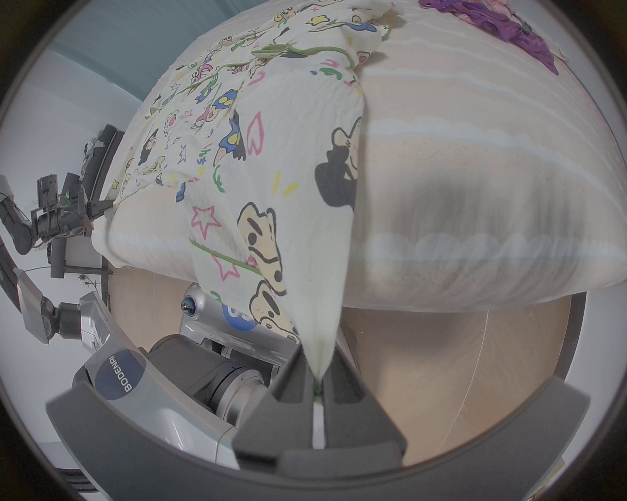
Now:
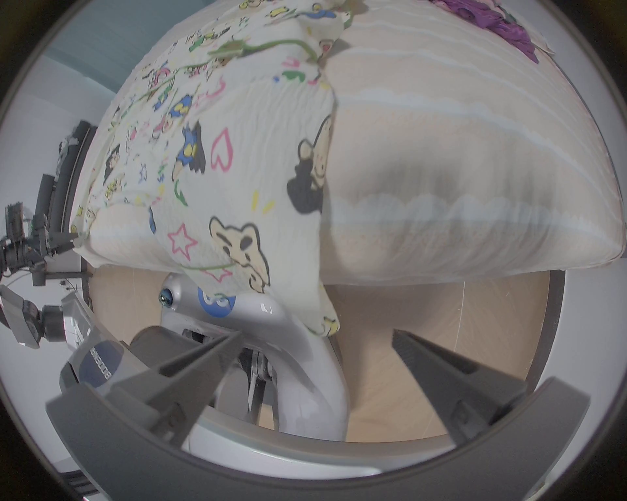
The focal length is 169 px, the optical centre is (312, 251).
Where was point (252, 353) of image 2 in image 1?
[272, 367]
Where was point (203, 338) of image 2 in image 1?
[222, 348]
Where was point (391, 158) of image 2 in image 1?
[449, 194]
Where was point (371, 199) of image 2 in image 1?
[431, 237]
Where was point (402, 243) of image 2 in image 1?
[454, 280]
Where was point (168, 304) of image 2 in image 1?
[191, 313]
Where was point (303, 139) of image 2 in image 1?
moved
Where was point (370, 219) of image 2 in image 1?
[429, 258]
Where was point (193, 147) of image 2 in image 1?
moved
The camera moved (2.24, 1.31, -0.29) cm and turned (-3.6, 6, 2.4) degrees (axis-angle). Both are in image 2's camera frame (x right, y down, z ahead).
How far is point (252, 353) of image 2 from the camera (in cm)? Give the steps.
Match in image 1: (272, 367)
Lens distortion: too large to triangulate
Depth: about 33.7 cm
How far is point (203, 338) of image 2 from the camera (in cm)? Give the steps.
Match in image 1: (222, 348)
Lens distortion: too large to triangulate
Depth: about 36.3 cm
